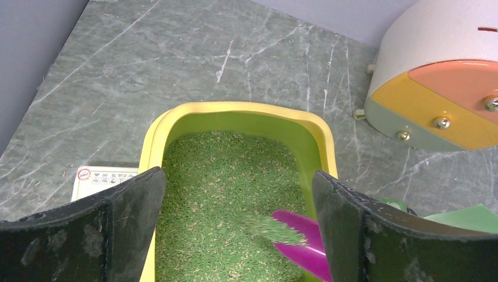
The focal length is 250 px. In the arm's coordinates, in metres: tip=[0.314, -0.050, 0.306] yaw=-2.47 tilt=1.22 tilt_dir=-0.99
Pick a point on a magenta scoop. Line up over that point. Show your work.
Magenta scoop: pixel (308, 257)
Going straight down, the gripper lands at: (203, 206)
Offset right in the picture ≈ 0.111 m
Offset up in the picture ≈ -0.063 m
Picture right, in the arm's axes = (cos(yaw), sin(yaw)) = (cos(-2.47), sin(-2.47)) = (-0.783, -0.622)
Picture up, in the arm's axes = (-sin(yaw), cos(yaw)) = (0.622, -0.783)
Move = offset right × picture right + offset up × picture up = 0.111 × (-0.783, -0.622) + (-0.063) × (0.622, -0.783) = (-0.126, -0.020) m
New position = tip + move = (0.314, -0.050) + (-0.126, -0.020) = (0.188, -0.070) m
Length of the move = √((-0.126)² + (-0.020)²) = 0.128 m
Already lined up (within 0.02 m)? 0.128 ≥ 0.02, so no
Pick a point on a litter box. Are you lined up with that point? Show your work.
Litter box: pixel (293, 126)
Going straight down, the gripper lands at: (203, 206)
Offset right in the picture ≈ 0.119 m
Offset up in the picture ≈ 0.113 m
Picture right, in the arm's axes = (cos(yaw), sin(yaw)) = (cos(-2.47), sin(-2.47)) = (-0.783, -0.622)
Picture up, in the arm's axes = (-sin(yaw), cos(yaw)) = (0.622, -0.783)
Move = offset right × picture right + offset up × picture up = 0.119 × (-0.783, -0.622) + 0.113 × (0.622, -0.783) = (-0.023, -0.162) m
New position = tip + move = (0.314, -0.050) + (-0.023, -0.162) = (0.291, -0.212) m
Length of the move = √((-0.023)² + (-0.162)²) = 0.164 m
Lined up (within 0.02 m)? 0.164 ≥ 0.02, so no
